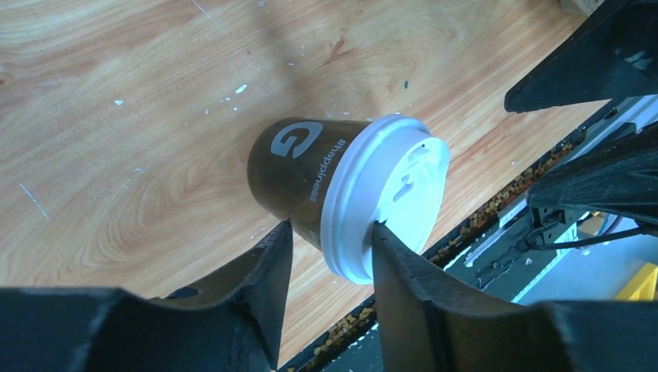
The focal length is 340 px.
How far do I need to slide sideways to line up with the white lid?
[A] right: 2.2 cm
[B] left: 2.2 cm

[A] right: 2.2 cm

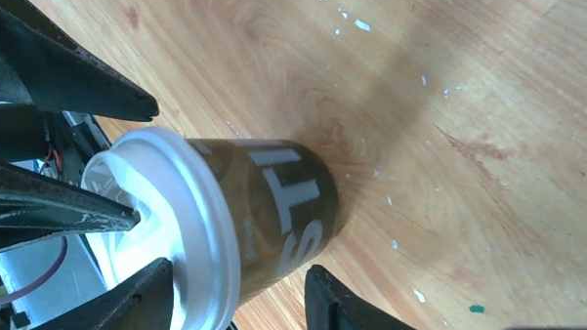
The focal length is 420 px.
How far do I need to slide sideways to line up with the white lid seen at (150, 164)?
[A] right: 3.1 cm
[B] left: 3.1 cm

[B] left: 3.1 cm

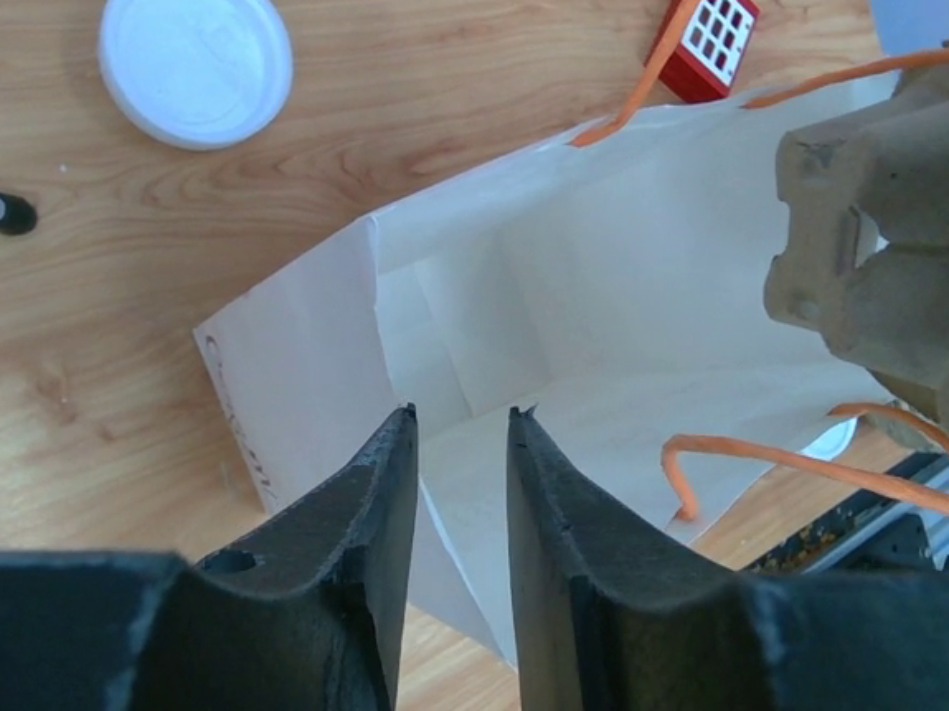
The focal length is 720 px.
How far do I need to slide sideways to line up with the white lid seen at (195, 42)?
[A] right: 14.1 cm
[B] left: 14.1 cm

[B] left: 14.1 cm

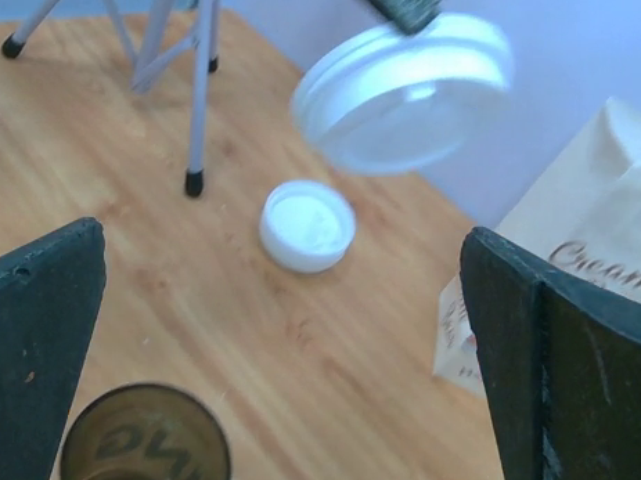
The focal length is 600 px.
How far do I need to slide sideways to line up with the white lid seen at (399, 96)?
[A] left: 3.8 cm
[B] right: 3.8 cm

[B] right: 3.8 cm

